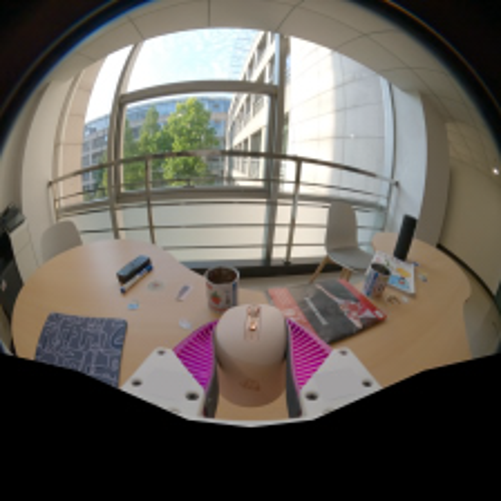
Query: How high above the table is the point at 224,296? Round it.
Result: Relative to the table, the height of the point at 224,296 is 2in.
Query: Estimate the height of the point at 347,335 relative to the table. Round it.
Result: Relative to the table, the height of the point at 347,335 is 0in.
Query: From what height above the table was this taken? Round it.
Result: The lens's height over the table is 13in.
